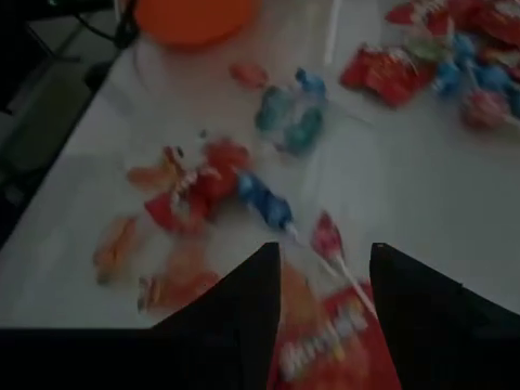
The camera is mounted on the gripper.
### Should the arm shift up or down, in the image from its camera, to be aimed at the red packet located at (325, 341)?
Move the hand down.

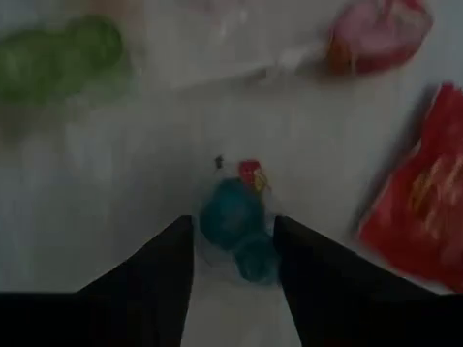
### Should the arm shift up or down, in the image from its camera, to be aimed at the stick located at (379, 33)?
Move the hand up.

